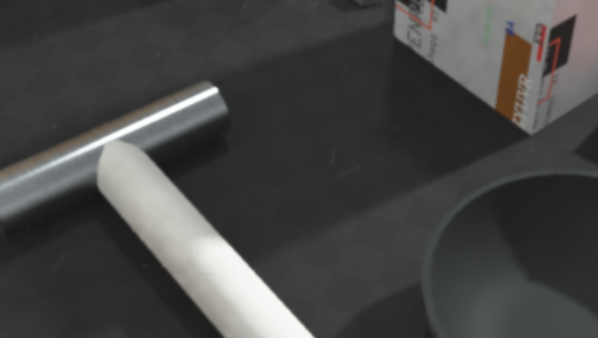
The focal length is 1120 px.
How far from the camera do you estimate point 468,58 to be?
0.541 m

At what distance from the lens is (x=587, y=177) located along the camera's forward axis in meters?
0.457

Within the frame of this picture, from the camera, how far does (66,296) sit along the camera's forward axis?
46.7 centimetres

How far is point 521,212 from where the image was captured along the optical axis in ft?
1.521

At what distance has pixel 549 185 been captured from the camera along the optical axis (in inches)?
18.13

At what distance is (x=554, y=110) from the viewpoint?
1.738 feet
